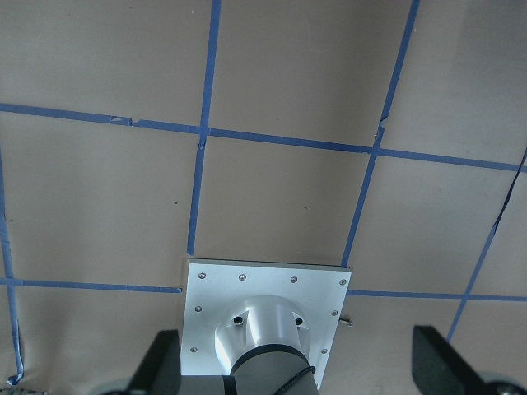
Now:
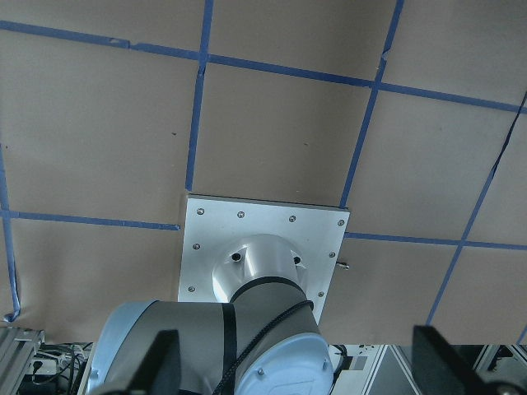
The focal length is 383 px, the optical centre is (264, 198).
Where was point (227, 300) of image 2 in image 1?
[229, 367]
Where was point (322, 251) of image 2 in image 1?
[324, 310]
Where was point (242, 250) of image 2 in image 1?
[244, 313]
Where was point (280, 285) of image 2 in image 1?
[282, 354]
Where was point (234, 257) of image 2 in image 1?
[236, 320]
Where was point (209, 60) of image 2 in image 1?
[209, 133]
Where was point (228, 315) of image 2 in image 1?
[229, 388]
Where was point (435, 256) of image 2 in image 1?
[439, 310]
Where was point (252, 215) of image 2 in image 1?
[253, 277]
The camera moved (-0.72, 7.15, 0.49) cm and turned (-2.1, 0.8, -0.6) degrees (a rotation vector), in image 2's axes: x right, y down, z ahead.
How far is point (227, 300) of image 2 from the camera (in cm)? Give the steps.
In image 1: (229, 367)
Lens distortion: small
Corrected for the turn = (229, 367) rotated by (2.1, -0.8, 0.6) degrees = (223, 350)
Shift in y = 350 − 300 = 50 px
Pixels from centre = 350 − 198 = 152 px
Depth = (focal length × move down − pixels from centre × move ahead) / shift = (383 × 7.15 − 152 × 0.49) / 50 = (2738.45 − 74.48) / 50 = 2663.97 / 50 = 53.3 cm
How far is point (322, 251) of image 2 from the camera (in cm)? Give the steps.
In image 1: (324, 310)
Lens distortion: small
Corrected for the turn = (324, 310) rotated by (2.1, -0.8, 0.6) degrees = (317, 295)
Shift in y = 295 − 251 = 44 px
Pixels from centre = 295 − 198 = 97 px
Depth = (focal length × move down − pixels from centre × move ahead) / shift = (383 × 7.15 − 97 × 0.49) / 44 = (2738.45 − 47.53) / 44 = 2690.92 / 44 = 61.2 cm
